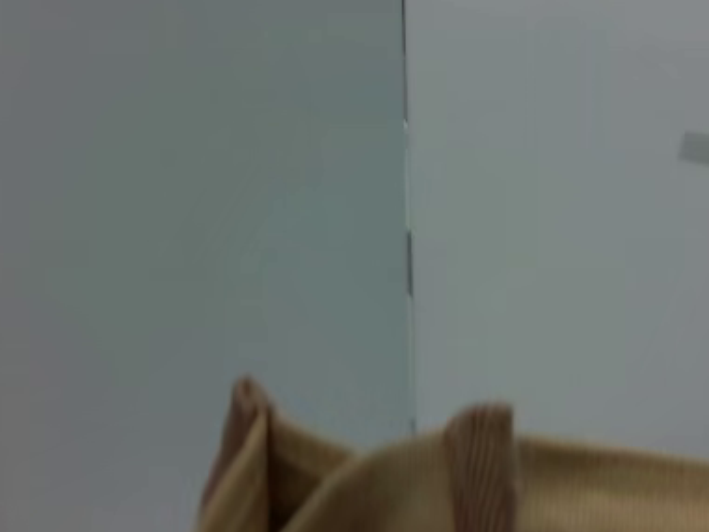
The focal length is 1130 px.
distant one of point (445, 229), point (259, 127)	point (445, 229)
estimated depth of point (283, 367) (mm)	663
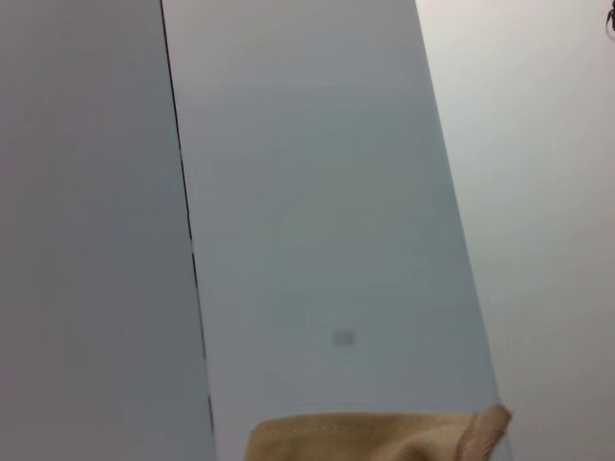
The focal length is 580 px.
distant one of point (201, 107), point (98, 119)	point (201, 107)
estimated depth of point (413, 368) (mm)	827
